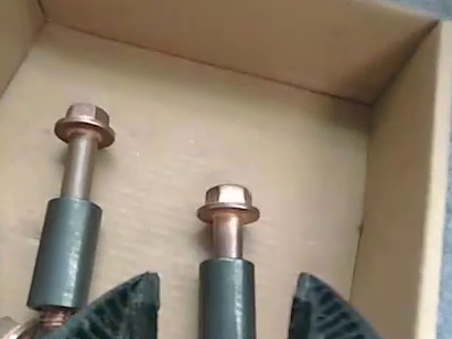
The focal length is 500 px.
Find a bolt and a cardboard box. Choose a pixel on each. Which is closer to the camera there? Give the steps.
Bolt: pixel (84, 128), depth ~ 16.9 cm
Cardboard box: pixel (297, 92), depth ~ 19.6 cm
Compare the depths: 16.9 < 19.6
Closer: bolt
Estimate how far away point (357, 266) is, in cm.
16.9
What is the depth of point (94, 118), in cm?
16.8
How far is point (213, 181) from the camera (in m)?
0.181
